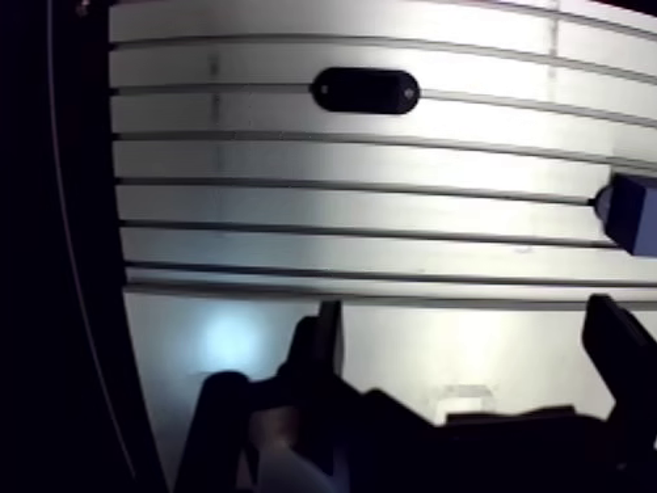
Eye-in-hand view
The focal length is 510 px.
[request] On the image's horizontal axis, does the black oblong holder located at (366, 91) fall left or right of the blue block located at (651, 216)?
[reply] left
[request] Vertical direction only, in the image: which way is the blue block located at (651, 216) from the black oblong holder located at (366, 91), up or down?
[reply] down
